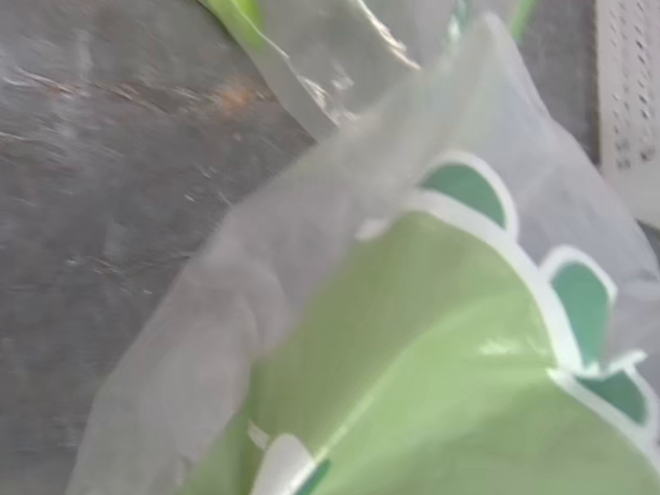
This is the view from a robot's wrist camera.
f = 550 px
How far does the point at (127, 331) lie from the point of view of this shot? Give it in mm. Estimated at 188 mm.
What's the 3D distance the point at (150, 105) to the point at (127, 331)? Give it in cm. ~8.3 cm
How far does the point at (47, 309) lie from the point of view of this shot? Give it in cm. Depth: 17.1 cm.
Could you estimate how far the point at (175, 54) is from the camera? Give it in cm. 21.9 cm, roughly.
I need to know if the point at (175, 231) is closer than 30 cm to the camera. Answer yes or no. yes
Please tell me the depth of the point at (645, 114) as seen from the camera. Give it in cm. Depth: 35.9 cm.
